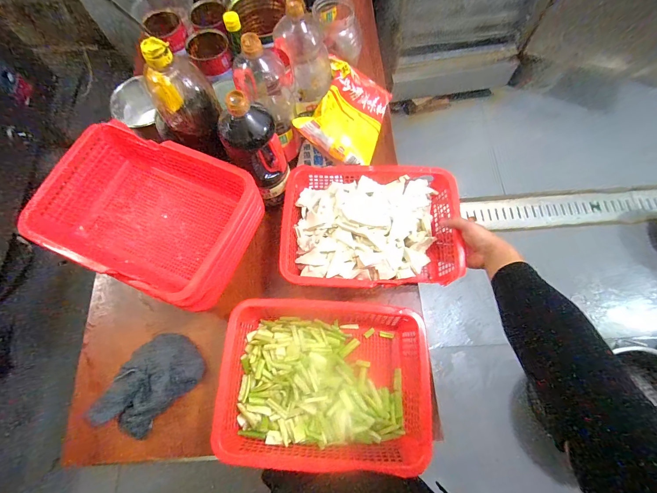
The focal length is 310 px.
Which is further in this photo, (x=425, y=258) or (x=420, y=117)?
(x=420, y=117)

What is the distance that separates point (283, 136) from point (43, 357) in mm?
1535

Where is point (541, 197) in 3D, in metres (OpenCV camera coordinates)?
(1.147, -0.261, 1.664)

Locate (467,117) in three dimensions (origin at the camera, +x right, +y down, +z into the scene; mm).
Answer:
(790, -735, 1764)

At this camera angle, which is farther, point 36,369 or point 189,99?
point 36,369

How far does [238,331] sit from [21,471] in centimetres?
153.6

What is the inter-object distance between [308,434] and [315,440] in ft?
0.05

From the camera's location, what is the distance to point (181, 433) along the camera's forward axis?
607mm

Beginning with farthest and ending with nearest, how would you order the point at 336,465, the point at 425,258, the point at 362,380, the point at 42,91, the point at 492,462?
the point at 42,91, the point at 492,462, the point at 425,258, the point at 362,380, the point at 336,465

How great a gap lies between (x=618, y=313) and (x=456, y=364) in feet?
2.85

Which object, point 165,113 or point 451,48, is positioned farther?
point 451,48

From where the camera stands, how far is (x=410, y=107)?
1855 mm

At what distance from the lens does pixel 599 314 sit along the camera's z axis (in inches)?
58.85

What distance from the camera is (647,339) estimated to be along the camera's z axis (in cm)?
150.7

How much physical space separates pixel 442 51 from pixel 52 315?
90.87 inches

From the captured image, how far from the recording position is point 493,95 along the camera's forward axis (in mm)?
1919

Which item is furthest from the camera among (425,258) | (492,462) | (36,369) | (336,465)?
(36,369)

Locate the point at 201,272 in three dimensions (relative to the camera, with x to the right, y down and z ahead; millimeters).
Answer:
(-206, 42, 502)

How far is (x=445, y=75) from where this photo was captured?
1786 millimetres

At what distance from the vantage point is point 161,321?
657 millimetres

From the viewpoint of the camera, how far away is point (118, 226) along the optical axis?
2.093 ft

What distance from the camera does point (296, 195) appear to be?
26.23 inches

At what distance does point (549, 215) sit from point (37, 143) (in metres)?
2.54
